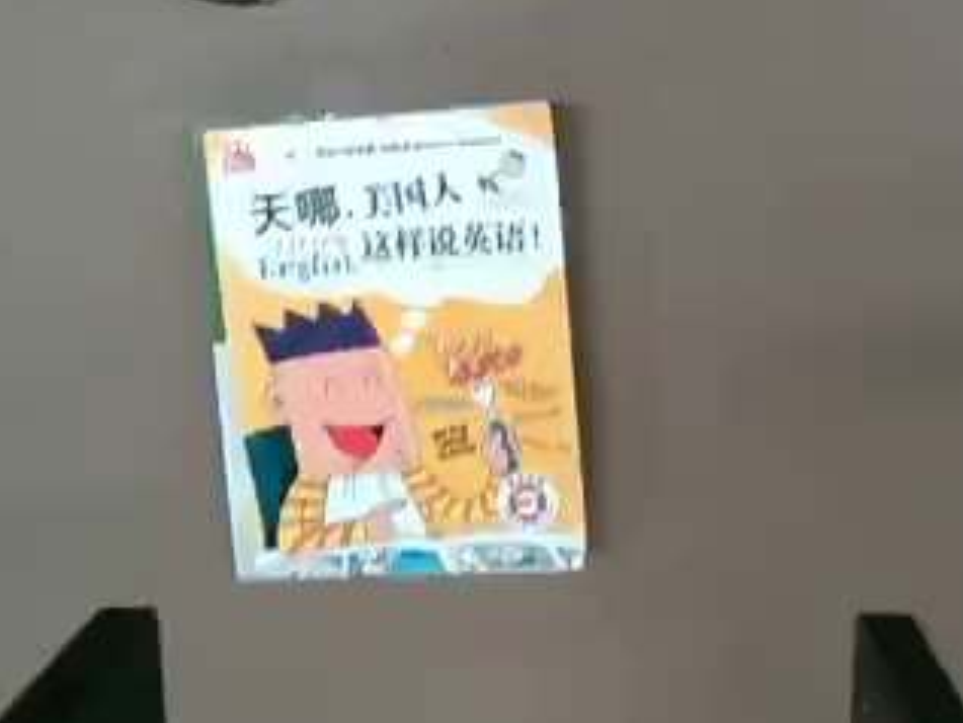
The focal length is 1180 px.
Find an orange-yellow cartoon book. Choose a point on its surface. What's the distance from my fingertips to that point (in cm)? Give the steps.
Where the fingertips would meet: pixel (514, 630), depth ~ 15.6 cm
Orange-yellow cartoon book: pixel (393, 335), depth ~ 59.4 cm
Ahead = object depth - fingertip depth = 59.4 - 15.6 = 43.8 cm
Right of the fingertips ~ -8.4 cm
Down from the fingertips ~ -0.6 cm
Straight-line distance = sqrt(ahead**2 + right**2 + down**2) = sqrt(43.8**2 + (-8.4)**2 + (-0.6)**2) = 44.6 cm
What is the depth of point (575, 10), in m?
0.593
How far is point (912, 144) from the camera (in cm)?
59.0
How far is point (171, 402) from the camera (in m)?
0.630
